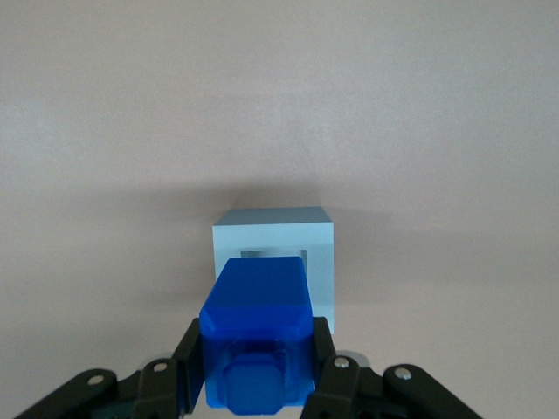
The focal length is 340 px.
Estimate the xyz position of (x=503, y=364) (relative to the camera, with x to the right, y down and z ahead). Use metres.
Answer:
(0.235, 0.165, 0.356)

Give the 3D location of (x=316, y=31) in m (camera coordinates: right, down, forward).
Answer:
(0.030, -0.161, 0.301)

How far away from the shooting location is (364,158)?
0.320 m

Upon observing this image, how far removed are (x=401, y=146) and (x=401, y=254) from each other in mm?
107

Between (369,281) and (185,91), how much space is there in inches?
10.06

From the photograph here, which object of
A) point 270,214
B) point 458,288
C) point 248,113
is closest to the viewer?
point 270,214

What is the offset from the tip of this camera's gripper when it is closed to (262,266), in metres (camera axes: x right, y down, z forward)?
(-0.002, -0.021, 0.038)

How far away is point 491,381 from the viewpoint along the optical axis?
0.359 meters

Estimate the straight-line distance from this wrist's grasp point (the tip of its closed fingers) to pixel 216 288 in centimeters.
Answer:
2.9

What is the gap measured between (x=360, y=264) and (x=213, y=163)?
0.175 metres

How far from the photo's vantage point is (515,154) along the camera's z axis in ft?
1.052

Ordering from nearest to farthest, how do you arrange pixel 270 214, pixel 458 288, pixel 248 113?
pixel 270 214, pixel 248 113, pixel 458 288

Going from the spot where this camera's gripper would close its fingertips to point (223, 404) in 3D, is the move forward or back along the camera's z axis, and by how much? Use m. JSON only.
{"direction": "back", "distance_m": 0.018}

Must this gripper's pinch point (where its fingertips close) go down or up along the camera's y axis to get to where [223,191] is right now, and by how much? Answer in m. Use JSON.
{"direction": "up", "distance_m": 0.071}

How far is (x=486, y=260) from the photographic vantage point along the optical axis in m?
0.337

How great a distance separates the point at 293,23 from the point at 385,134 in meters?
0.131

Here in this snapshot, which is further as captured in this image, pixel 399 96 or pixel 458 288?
pixel 458 288

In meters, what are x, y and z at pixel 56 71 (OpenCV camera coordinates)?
(-0.208, -0.127, 0.305)

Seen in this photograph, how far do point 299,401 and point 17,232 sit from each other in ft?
1.097

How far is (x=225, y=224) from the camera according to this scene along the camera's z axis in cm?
25.3

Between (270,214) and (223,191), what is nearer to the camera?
(270,214)

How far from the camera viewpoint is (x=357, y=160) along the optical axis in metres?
0.320

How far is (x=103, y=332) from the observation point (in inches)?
13.66

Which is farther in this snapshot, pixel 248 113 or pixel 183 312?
pixel 183 312

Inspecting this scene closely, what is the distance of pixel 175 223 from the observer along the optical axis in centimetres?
32.9

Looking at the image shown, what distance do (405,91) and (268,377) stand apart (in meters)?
0.279

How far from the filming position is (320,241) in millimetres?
252
